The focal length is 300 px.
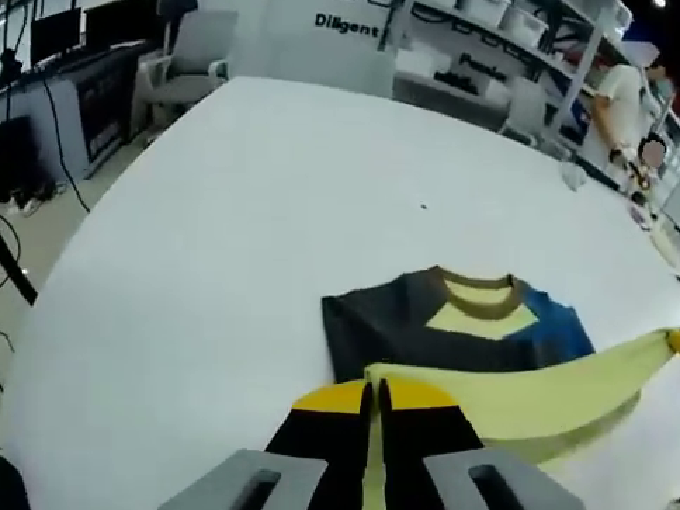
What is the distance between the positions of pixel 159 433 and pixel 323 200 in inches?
13.40

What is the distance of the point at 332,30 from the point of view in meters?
1.91

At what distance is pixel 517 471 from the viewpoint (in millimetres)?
45

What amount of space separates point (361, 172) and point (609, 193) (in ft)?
4.29

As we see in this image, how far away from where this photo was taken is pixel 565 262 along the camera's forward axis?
17.10 inches

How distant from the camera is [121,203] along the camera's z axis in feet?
1.07

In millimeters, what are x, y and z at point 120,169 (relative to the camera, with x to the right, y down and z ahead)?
(-1450, -536, 1494)

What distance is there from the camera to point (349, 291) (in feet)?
1.00

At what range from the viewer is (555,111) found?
71.77 inches

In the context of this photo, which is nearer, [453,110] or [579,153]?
[579,153]

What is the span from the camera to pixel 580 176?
78.4 centimetres

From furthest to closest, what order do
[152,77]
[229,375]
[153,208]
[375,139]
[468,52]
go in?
[468,52]
[152,77]
[375,139]
[153,208]
[229,375]

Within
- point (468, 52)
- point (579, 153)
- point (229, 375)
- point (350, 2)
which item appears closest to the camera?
point (229, 375)

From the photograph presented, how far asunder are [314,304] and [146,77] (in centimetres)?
203.3

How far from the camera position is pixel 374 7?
5.829 feet

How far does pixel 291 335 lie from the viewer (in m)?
0.26

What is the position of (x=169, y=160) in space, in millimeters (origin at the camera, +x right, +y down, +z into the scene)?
(-280, -148, 409)

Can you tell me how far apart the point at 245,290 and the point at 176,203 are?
0.17m

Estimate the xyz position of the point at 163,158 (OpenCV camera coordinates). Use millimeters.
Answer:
(-295, -156, 412)

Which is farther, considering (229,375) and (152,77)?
(152,77)

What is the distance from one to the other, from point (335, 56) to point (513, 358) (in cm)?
101.0

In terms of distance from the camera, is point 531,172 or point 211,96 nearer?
point 211,96

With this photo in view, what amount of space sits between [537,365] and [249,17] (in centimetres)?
255.4
